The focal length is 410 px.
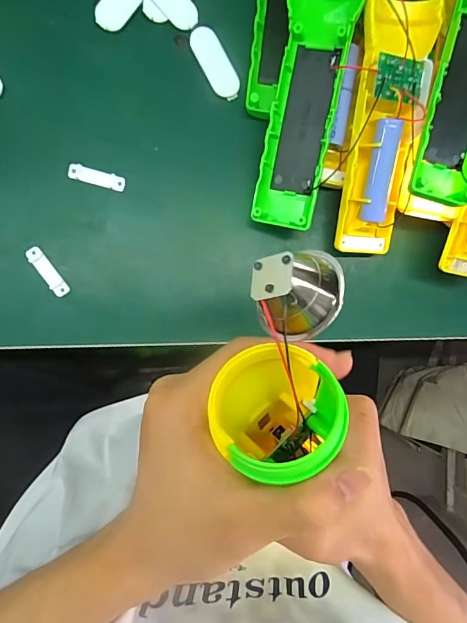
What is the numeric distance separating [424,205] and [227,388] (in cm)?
21.3

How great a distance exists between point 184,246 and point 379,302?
0.157 m

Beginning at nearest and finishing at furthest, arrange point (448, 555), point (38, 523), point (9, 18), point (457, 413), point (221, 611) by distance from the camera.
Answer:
point (221, 611)
point (9, 18)
point (38, 523)
point (457, 413)
point (448, 555)

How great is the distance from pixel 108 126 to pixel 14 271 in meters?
0.119

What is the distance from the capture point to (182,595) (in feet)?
0.854

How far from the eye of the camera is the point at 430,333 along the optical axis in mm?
322

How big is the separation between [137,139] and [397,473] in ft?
3.705

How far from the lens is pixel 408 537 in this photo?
0.229m

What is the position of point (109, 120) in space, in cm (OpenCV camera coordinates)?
(-8.4, -13.1, 29.7)

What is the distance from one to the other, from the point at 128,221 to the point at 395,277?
20.5 centimetres

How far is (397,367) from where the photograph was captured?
3.800 ft

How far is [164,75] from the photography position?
29.9cm

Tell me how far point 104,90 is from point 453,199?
0.246 m

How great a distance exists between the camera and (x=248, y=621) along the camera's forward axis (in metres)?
0.242

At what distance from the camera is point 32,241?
29.5 cm

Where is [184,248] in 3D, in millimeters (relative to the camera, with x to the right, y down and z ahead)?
(-35, -46, 309)

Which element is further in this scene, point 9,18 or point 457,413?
point 457,413

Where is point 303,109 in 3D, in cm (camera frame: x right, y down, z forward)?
(4.8, -13.4, 27.8)

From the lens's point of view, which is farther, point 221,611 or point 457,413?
point 457,413

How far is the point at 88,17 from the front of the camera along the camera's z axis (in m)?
0.294

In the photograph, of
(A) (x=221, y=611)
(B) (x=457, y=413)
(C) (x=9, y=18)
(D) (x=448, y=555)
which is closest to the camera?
(A) (x=221, y=611)

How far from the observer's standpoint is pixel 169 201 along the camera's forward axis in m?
0.305

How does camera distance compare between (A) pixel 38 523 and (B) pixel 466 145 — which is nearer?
(B) pixel 466 145
